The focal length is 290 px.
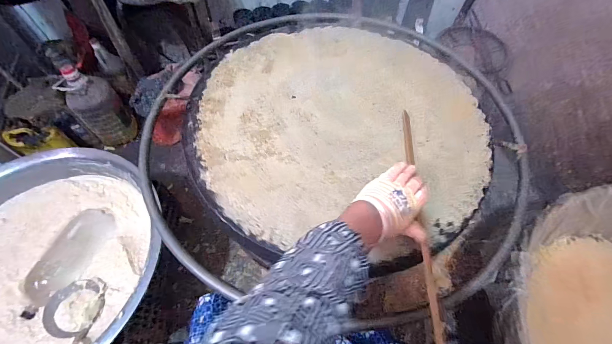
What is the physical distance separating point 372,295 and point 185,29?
4.302 feet

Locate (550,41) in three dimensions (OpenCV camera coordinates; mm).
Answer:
(839, -447, 985)

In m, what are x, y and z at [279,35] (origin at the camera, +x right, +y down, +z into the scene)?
(-0.069, -0.350, 0.737)

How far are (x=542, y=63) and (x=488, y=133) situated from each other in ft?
2.29

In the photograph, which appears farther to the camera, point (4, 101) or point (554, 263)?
point (4, 101)

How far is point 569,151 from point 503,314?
30.05 inches

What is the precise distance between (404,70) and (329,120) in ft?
0.82

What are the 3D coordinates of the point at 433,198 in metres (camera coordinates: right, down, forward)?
(0.228, 0.048, 0.512)

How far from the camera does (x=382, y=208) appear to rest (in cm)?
40.3

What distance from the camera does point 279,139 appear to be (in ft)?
1.88

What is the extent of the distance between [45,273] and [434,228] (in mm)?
800

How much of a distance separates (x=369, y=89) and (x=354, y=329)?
1.711 feet

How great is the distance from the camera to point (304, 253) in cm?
31.0

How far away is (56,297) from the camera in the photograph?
23.82 inches

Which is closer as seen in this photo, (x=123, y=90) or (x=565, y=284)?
(x=565, y=284)

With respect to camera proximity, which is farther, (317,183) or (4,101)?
(4,101)

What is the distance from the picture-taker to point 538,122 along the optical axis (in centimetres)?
106.3

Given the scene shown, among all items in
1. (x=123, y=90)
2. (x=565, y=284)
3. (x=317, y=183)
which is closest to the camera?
(x=317, y=183)

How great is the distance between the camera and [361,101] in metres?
0.64

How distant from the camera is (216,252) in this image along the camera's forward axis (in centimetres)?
99.2

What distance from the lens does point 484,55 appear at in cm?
107.7

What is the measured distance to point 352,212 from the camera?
39.1 cm

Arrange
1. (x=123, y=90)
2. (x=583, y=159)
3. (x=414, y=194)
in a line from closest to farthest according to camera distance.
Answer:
(x=414, y=194) → (x=583, y=159) → (x=123, y=90)
